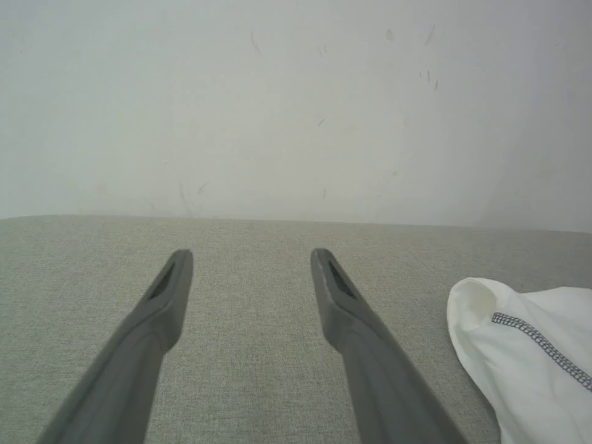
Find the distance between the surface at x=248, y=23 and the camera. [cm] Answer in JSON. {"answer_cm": 43}
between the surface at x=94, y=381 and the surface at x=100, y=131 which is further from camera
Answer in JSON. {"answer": "surface at x=100, y=131"}
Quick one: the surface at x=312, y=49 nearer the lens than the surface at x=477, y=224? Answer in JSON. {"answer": true}
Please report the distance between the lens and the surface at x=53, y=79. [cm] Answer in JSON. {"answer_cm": 43}
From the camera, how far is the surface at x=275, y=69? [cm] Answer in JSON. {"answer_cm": 47}
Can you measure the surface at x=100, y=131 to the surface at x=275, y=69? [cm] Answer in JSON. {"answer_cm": 31}
